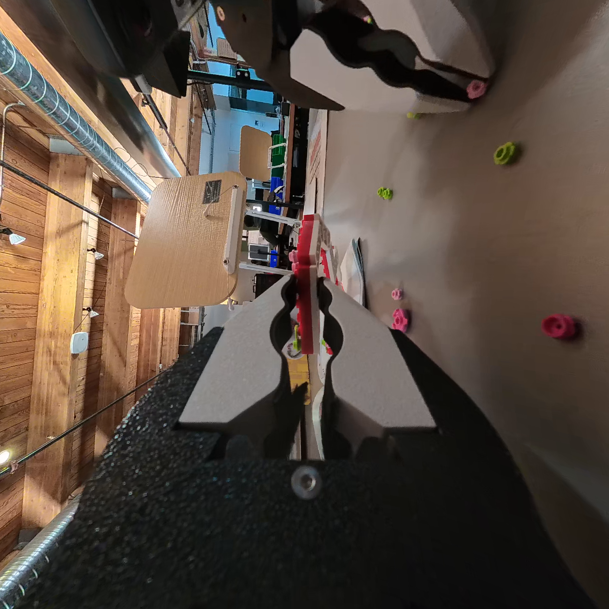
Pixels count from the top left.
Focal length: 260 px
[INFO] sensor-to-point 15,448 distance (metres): 2.77
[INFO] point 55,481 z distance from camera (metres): 2.95
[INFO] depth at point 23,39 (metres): 2.01
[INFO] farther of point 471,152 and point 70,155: point 70,155
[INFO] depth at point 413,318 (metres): 0.16
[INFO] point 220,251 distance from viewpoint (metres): 0.52
